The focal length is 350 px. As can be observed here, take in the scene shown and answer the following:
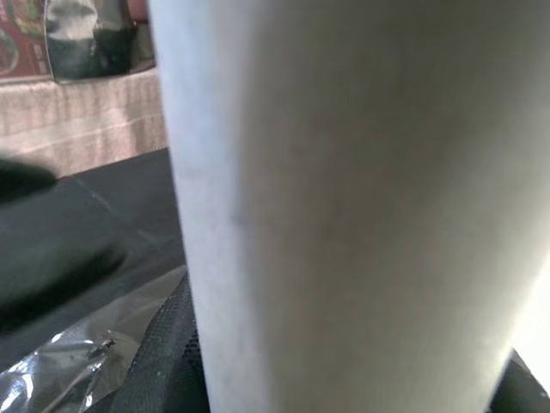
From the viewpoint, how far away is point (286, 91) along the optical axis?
0.04 metres

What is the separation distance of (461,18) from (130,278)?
9.65 inches

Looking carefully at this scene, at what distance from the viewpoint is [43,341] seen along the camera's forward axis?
200 mm

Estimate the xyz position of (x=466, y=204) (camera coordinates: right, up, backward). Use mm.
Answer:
(25, 0, -45)

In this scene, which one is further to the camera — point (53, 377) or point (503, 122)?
point (53, 377)

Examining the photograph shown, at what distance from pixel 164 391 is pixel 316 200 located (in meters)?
0.04

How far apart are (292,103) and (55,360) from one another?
21.7cm

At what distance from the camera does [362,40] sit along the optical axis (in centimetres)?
3.8

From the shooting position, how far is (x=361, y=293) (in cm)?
4.9

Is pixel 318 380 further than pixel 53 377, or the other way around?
pixel 53 377

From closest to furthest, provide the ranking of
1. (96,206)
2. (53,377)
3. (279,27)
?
(279,27) < (53,377) < (96,206)

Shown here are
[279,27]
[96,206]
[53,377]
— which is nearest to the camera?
[279,27]

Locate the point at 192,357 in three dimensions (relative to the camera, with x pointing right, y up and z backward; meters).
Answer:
(-0.015, -0.029, -0.065)

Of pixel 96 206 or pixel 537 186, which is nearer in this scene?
pixel 537 186

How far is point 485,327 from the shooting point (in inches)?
2.16

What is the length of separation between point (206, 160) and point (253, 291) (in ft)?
0.07

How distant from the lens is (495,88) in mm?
39

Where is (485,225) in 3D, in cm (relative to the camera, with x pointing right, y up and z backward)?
(2.8, -0.3, -4.6)

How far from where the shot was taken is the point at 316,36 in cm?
3.8

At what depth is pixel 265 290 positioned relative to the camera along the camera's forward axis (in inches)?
2.05

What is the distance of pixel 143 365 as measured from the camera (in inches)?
2.42

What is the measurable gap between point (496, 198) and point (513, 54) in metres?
0.02

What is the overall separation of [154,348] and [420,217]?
52 millimetres
